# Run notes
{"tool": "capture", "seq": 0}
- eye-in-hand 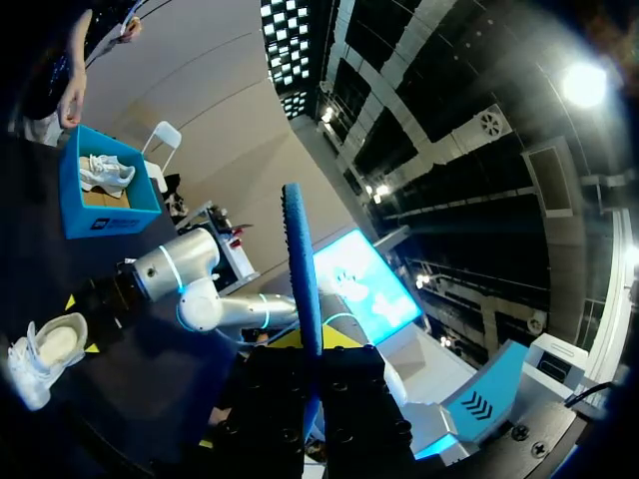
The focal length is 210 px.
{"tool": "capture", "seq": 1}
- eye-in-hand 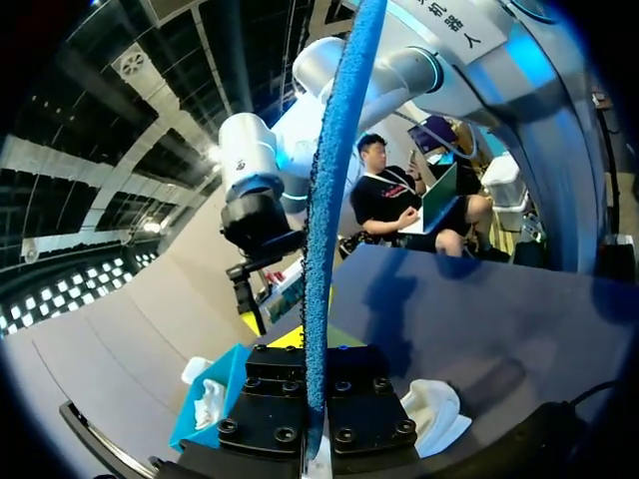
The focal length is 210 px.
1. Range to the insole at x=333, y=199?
0.05 metres
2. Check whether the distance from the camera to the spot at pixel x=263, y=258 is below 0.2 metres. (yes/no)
No
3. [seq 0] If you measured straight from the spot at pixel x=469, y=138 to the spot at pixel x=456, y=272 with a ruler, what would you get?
4.20 metres
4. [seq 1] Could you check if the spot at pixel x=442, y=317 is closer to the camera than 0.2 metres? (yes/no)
No
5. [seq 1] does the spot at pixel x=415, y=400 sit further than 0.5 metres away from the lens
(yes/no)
No
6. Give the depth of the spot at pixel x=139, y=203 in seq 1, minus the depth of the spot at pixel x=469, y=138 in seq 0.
1.49 metres
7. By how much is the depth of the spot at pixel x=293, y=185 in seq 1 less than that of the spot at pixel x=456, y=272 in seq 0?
5.32 metres
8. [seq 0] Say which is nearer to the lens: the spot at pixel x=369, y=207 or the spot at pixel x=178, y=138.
The spot at pixel x=178, y=138
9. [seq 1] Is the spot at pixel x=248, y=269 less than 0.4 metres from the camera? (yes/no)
Yes
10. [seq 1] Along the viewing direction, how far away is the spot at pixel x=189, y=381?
1.21 metres
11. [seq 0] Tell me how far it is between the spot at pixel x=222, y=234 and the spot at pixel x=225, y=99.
1.58 metres
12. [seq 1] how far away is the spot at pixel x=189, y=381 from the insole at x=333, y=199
1.92 metres
